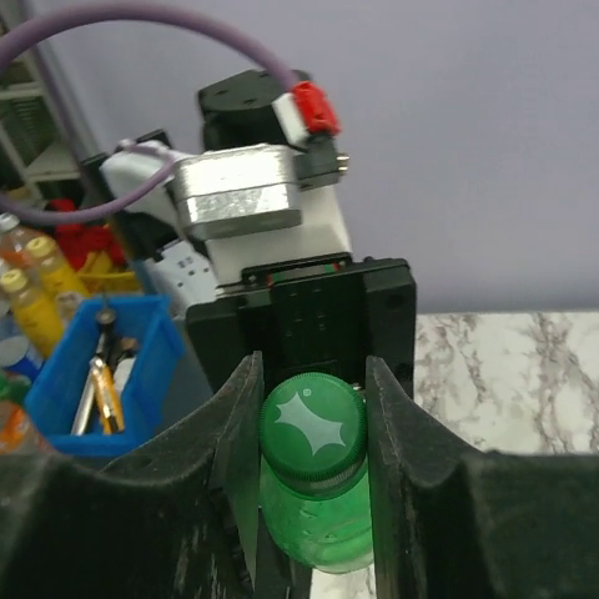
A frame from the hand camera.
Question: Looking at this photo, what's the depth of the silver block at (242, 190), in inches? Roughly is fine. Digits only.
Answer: 6

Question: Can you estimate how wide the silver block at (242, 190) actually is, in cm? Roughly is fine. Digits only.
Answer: 3

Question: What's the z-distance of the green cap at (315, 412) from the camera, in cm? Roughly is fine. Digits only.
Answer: 13

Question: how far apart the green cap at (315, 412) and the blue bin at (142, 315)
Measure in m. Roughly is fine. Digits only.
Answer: 0.75

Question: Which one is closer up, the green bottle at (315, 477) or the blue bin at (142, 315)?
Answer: green bottle

